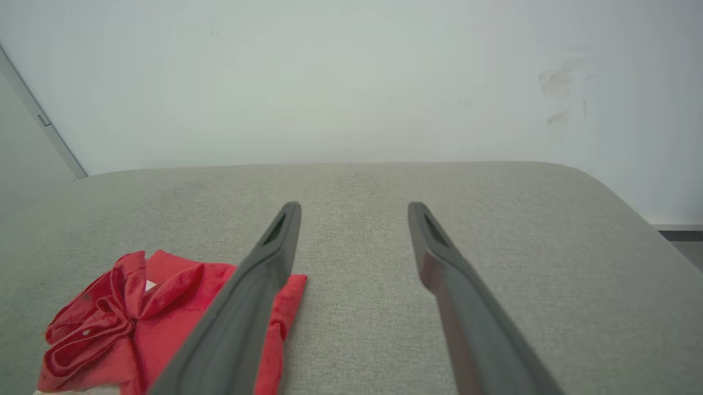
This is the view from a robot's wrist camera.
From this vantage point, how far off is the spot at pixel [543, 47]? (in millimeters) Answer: 518 mm
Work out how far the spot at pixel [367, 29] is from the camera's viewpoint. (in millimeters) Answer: 548 mm
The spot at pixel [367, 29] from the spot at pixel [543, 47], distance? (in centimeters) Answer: 35.4 cm
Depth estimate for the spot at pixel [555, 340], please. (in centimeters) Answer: 21.9 cm
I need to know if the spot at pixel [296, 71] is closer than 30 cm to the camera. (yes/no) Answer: no
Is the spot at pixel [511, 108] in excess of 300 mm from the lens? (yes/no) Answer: yes
